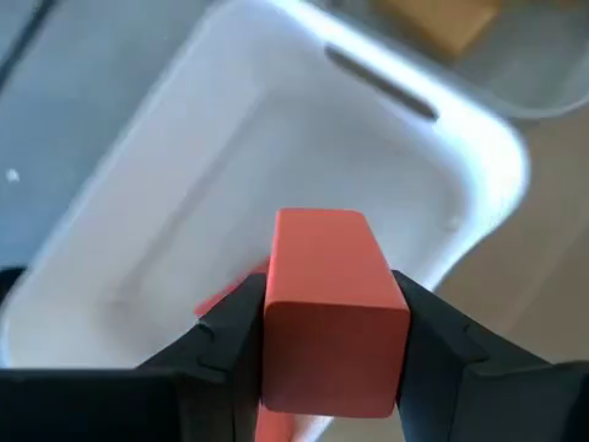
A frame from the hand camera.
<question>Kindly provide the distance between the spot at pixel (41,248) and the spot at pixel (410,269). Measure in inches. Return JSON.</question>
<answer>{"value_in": 9.4}</answer>
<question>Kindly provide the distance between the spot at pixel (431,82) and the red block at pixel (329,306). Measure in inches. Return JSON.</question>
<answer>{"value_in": 3.9}</answer>
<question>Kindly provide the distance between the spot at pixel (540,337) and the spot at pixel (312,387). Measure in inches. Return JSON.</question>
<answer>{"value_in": 6.4}</answer>
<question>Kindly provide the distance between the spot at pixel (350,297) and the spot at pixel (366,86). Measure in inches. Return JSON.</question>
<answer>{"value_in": 4.9}</answer>
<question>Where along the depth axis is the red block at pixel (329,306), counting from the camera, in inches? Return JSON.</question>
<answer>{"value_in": 3.1}</answer>
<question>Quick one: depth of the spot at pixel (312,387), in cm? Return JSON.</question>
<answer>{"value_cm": 8.2}</answer>
